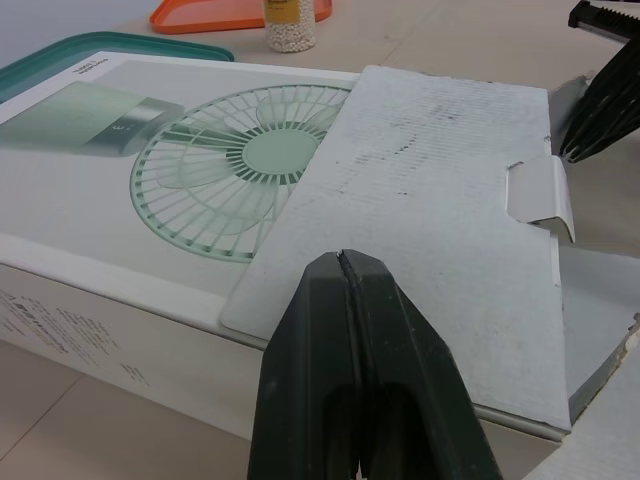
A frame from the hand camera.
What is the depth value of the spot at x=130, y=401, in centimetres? Approximately 17.0 centimeters
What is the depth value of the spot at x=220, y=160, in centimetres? Approximately 14.6 centimeters
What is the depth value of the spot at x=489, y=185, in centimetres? Approximately 12.4 centimeters
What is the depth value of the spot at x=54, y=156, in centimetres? Approximately 15.6 centimeters
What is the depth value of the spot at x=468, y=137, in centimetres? Approximately 14.1 centimeters
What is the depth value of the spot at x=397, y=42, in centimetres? Approximately 44.2 centimeters
